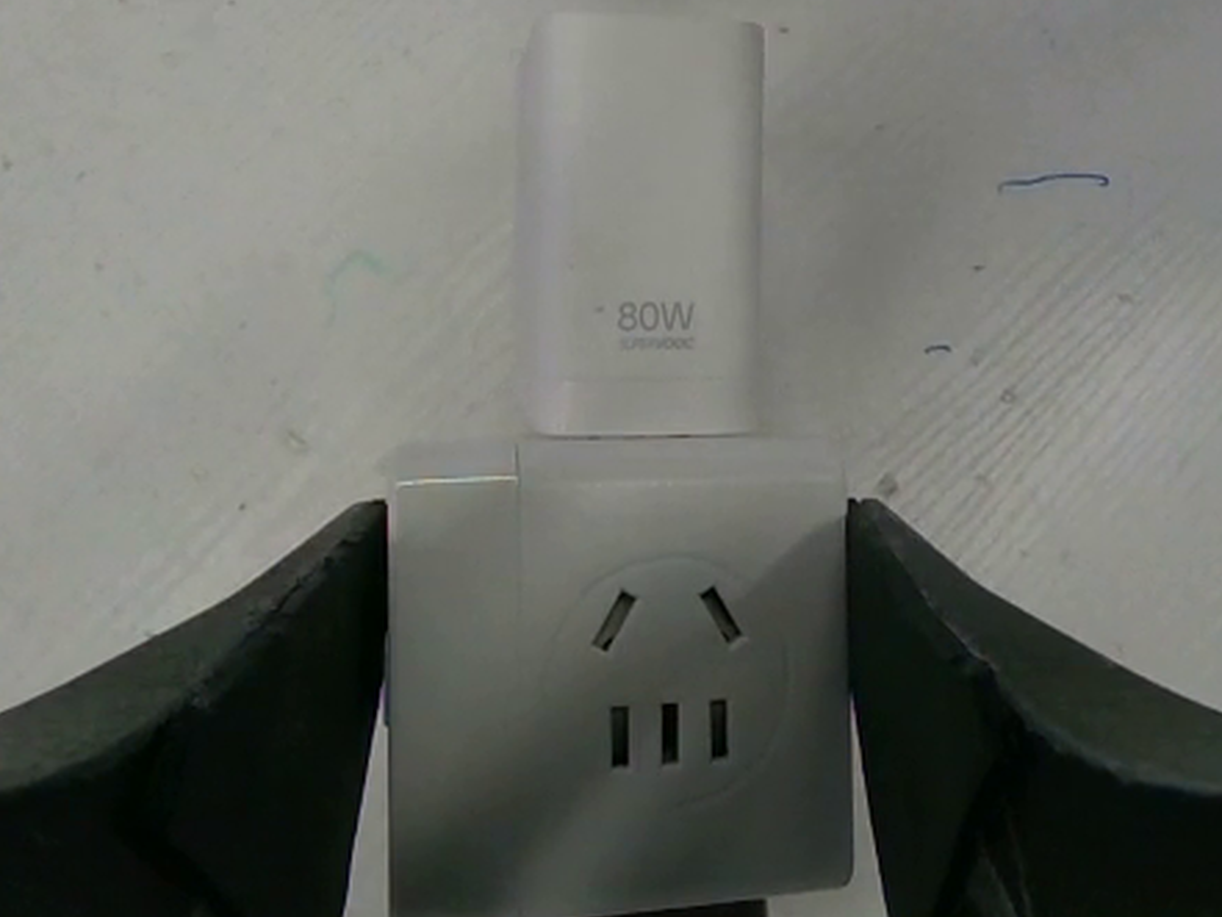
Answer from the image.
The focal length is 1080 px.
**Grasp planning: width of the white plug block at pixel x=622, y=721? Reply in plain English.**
Looks like 5.6 centimetres.

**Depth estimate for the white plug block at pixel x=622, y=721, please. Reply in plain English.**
Maybe 12.9 centimetres.

